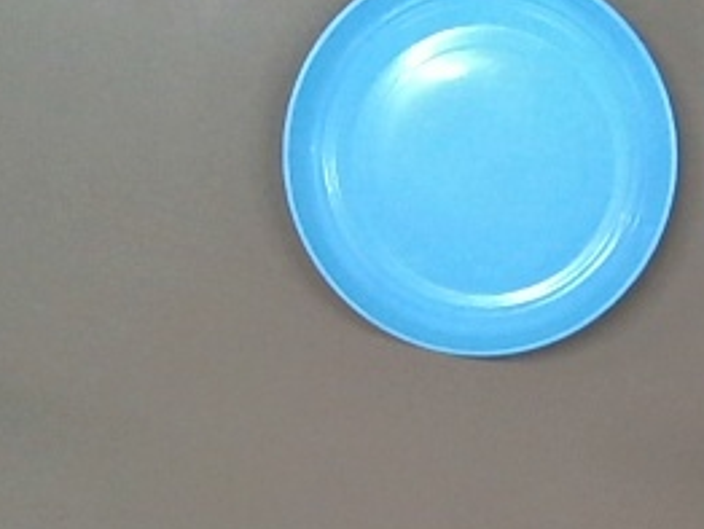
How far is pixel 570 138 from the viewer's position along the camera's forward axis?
53.4cm

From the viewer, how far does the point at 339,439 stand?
58.3 centimetres

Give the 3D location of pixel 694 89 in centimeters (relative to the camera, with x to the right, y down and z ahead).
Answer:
(17.6, -9.0, 52.6)

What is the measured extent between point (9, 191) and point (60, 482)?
0.17 metres

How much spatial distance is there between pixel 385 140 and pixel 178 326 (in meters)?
0.15

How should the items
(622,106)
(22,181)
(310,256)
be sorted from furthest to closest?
1. (22,181)
2. (310,256)
3. (622,106)

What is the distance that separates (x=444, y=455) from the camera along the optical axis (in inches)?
22.53

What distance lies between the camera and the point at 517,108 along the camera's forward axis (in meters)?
0.54

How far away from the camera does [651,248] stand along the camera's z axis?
52.0 cm

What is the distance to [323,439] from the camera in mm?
585

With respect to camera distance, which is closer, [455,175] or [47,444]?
[455,175]

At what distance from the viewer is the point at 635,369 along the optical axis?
547 mm

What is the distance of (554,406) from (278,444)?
0.515 ft

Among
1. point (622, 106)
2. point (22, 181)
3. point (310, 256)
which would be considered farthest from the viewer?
point (22, 181)

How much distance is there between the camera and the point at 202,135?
57.9 centimetres

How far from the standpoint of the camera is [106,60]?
1.917ft

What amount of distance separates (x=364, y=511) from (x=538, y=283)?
165mm

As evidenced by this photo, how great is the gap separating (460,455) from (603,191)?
16.4cm

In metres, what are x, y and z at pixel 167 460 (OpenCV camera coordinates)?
(-0.103, 0.112, 0.604)

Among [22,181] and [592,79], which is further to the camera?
[22,181]

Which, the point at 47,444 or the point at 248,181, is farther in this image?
the point at 47,444

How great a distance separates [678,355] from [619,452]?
63mm

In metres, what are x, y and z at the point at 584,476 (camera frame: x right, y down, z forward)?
(0.128, 0.117, 0.558)
